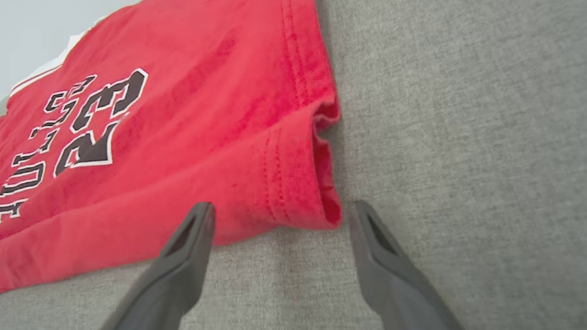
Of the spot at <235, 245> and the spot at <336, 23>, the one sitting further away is the spot at <336, 23>.
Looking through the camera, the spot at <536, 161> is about 11.0 cm away.
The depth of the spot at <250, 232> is 13.7 cm.
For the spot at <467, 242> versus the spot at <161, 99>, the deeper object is the spot at <161, 99>.
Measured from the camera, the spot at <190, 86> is 19.9 cm away.
